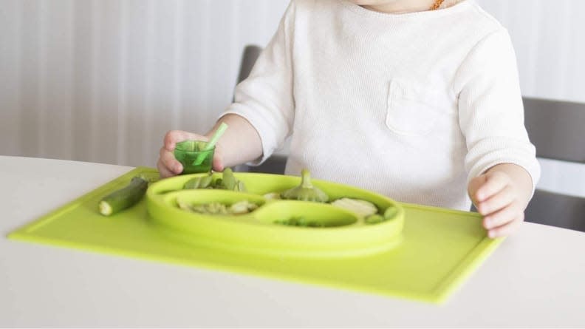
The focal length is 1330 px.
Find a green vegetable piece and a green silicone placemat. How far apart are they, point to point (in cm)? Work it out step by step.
Green vegetable piece: pixel (305, 191), depth ≈ 125.7 cm
Green silicone placemat: pixel (382, 274), depth ≈ 111.1 cm
Offset across the image ≈ 9.2 cm
Depth offset = 125.7 − 111.1 = 14.6 cm
Straight-line distance = √(offset across the image² + depth offset²) = √(9.2² + 14.6²) = 17.3 cm
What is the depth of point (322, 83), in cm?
164.3
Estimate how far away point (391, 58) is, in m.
1.597
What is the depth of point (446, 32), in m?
1.567
